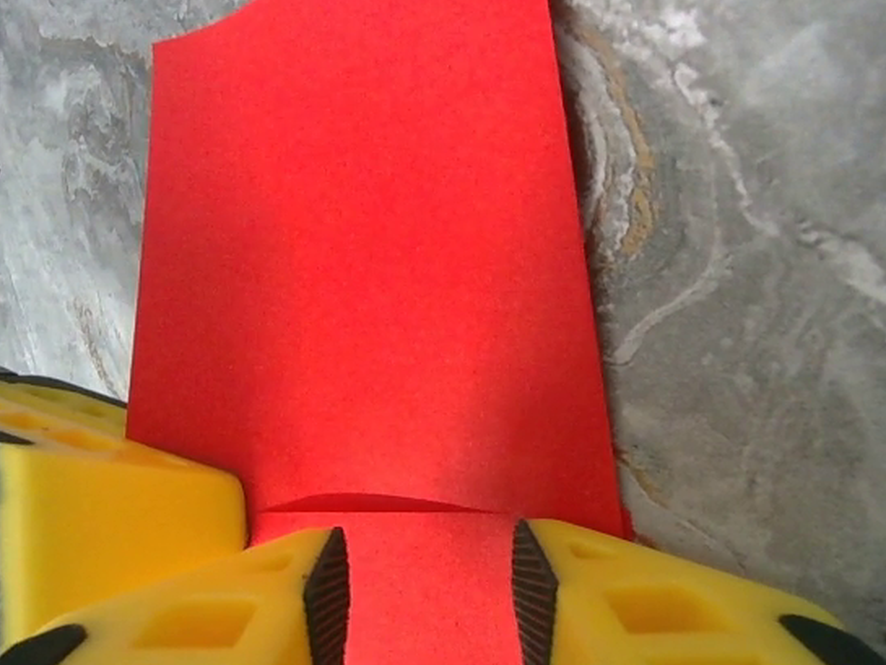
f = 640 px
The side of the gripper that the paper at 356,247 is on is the left.
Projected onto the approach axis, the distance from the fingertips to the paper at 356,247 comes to 1.2 inches.
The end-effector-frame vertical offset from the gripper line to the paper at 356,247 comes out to 1.4 inches up.
